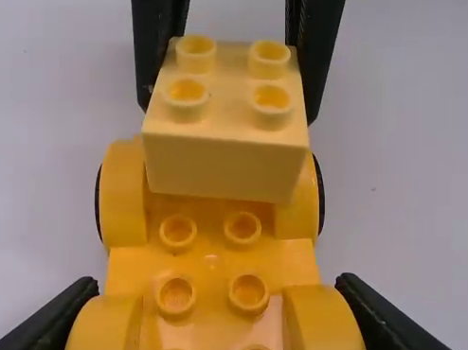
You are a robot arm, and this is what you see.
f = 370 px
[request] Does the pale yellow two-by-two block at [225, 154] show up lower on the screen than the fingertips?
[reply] no
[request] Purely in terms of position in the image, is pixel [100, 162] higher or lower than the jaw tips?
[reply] higher
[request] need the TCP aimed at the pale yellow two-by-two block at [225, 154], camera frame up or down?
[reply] up
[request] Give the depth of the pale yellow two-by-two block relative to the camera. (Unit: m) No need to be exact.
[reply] 0.07
